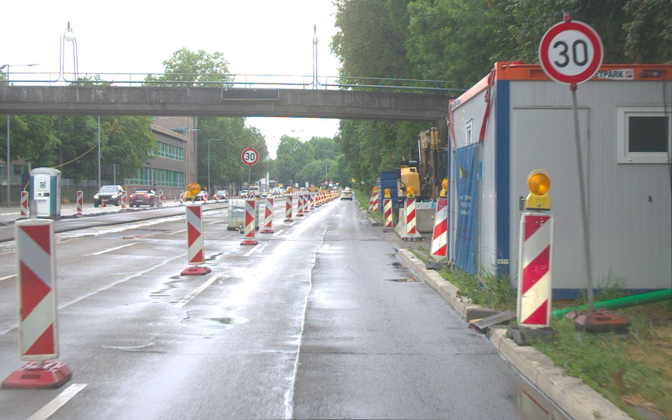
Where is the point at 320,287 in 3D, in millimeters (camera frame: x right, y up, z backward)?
(-204, -1269, -18774)

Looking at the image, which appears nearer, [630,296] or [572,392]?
[572,392]

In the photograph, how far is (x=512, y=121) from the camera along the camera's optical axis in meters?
14.2

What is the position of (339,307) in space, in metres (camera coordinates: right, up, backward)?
(0.07, -1.31, -15.66)

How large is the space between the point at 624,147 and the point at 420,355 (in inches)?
177

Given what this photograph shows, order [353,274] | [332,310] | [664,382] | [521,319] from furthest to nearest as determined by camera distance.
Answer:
1. [353,274]
2. [332,310]
3. [521,319]
4. [664,382]

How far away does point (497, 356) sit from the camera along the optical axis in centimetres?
1115

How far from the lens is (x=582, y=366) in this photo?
949 cm

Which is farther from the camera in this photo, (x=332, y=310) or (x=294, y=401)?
(x=332, y=310)

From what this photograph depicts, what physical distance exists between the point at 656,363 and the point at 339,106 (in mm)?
43316

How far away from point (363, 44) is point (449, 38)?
2920 cm

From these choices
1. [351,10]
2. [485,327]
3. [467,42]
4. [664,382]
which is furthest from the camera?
[351,10]

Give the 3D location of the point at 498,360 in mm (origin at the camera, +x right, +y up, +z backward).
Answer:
(1492, -1390, -10848)

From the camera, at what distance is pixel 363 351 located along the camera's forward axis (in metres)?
11.3

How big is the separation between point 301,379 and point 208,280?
10273 mm

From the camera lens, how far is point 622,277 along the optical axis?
14250 mm

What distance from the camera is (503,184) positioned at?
14.6 metres

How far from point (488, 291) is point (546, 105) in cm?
251

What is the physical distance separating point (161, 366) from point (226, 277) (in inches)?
410

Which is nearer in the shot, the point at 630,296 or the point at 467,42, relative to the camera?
the point at 630,296

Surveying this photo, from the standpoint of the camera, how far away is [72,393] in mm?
8960

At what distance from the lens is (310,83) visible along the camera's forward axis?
171 feet

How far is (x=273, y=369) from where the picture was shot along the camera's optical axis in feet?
33.1
